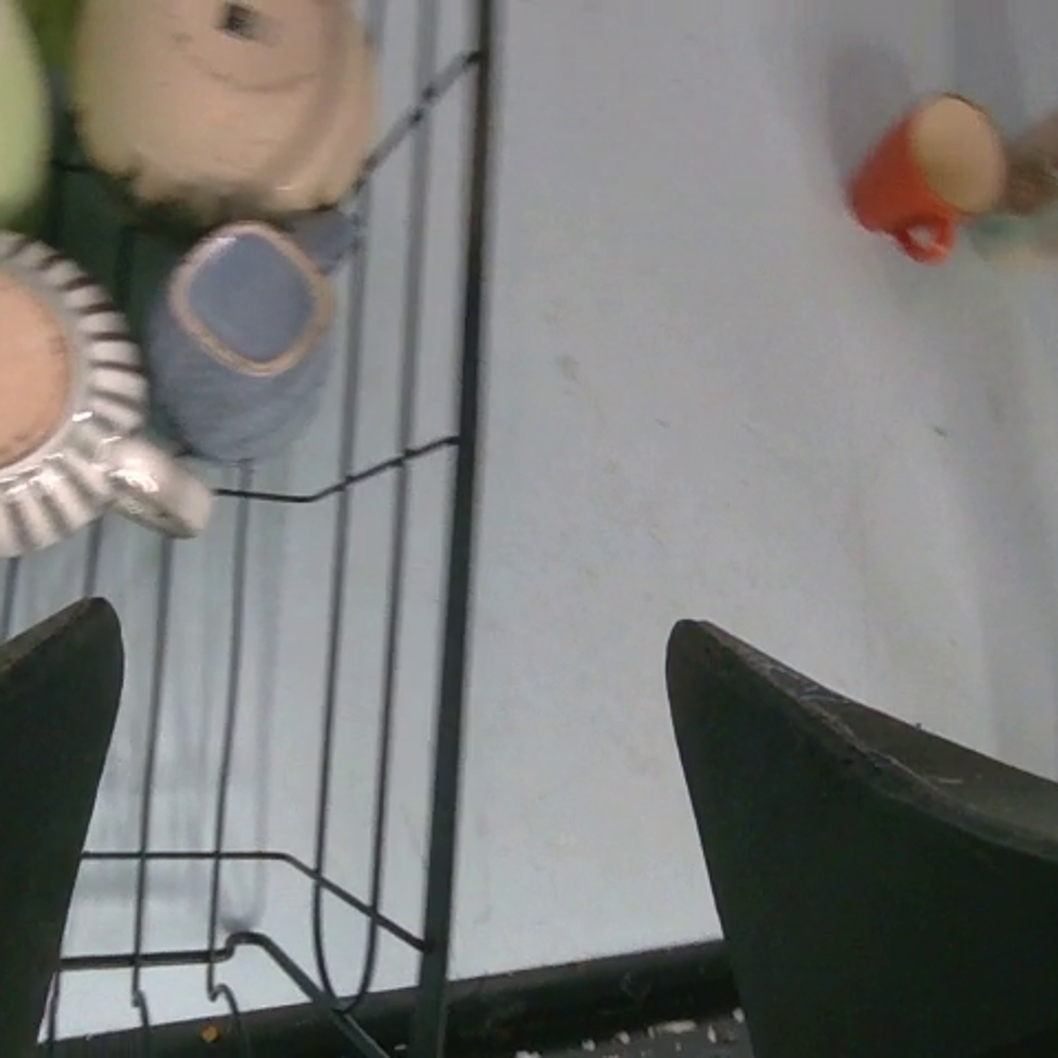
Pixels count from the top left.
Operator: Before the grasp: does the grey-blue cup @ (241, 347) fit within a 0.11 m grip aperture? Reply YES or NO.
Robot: YES
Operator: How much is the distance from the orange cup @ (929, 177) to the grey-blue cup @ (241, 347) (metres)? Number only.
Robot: 0.388
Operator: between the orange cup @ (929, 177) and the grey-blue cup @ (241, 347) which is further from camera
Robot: orange cup
